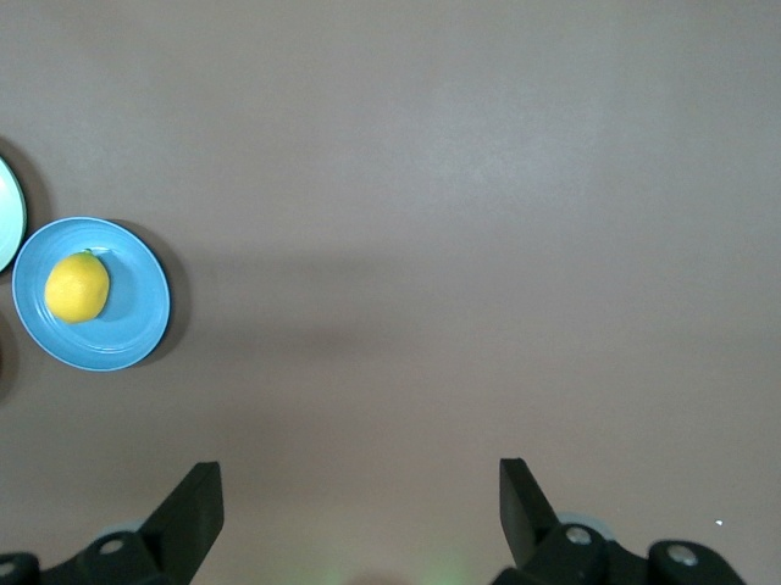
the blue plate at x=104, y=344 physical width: 196 mm.
